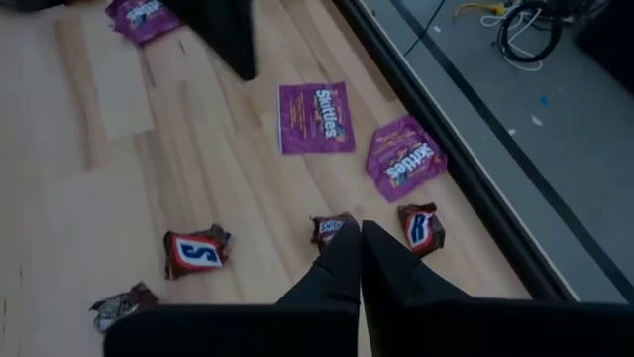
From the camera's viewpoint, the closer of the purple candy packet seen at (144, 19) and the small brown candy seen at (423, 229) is the small brown candy.
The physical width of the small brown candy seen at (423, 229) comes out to 0.030 meters.
